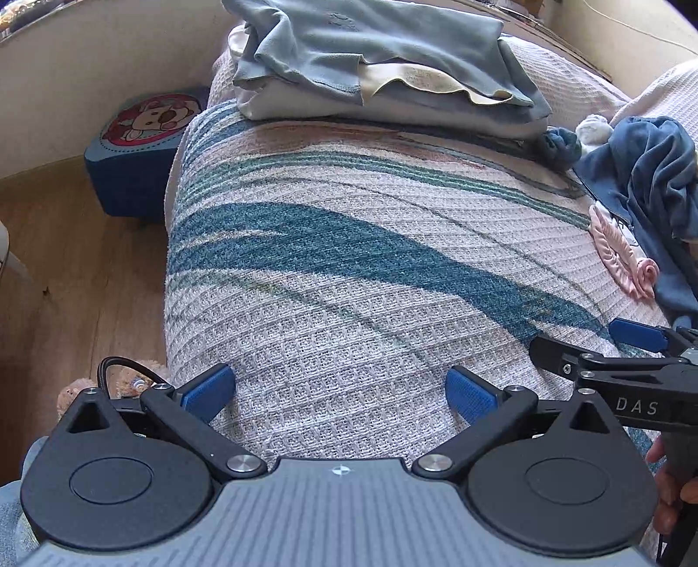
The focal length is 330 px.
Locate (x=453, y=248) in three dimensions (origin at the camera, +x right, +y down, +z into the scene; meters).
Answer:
(0.067, -0.025, 0.182)

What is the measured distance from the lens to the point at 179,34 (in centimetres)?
44.4

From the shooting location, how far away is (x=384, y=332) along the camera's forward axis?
0.149 meters

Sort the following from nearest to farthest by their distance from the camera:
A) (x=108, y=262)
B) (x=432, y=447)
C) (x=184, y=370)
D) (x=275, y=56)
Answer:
(x=432, y=447) < (x=184, y=370) < (x=275, y=56) < (x=108, y=262)

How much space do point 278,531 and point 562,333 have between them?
0.675 feet

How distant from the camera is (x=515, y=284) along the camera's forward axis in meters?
0.182

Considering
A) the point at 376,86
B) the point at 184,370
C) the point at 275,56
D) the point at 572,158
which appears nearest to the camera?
the point at 184,370

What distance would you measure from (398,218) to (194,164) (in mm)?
159

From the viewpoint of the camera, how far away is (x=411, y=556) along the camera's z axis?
3.7 centimetres

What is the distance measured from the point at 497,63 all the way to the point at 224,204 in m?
0.311

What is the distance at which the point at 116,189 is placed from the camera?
19.02 inches

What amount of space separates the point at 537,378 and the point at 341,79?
0.245m

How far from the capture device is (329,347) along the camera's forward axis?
0.145 m

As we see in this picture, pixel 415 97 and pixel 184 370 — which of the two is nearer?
pixel 184 370

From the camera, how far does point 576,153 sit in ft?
0.821

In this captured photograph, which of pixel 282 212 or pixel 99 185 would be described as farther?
pixel 99 185

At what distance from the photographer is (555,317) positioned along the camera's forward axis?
18.0 centimetres

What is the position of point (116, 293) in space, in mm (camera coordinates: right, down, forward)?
(-447, 4, 546)

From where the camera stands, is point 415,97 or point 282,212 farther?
point 415,97

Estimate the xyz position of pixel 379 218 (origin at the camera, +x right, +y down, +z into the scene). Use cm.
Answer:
(2.3, -4.1, 18.0)

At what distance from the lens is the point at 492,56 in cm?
25.0

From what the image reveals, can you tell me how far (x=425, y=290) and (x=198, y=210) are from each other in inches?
5.81

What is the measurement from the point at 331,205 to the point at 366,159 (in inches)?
2.14
